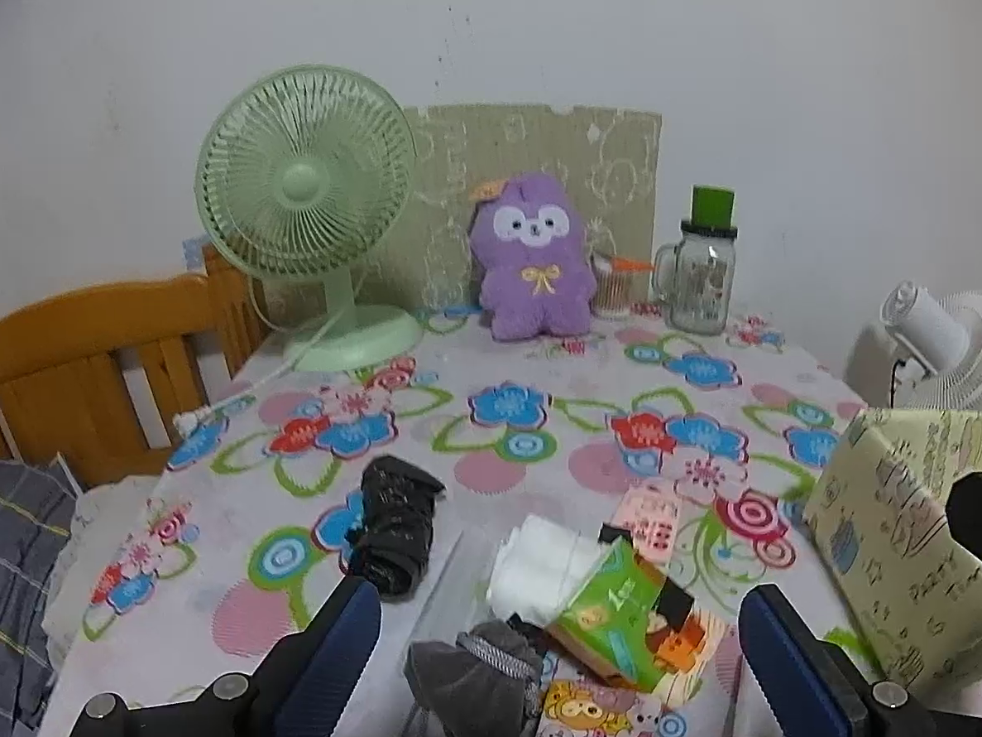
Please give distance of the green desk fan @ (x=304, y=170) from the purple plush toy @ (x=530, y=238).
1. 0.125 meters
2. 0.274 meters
2

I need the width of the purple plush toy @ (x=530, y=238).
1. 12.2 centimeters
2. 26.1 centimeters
1

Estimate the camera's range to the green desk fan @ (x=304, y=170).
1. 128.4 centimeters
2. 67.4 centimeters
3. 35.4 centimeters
3

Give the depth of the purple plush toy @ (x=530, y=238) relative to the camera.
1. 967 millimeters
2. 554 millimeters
2

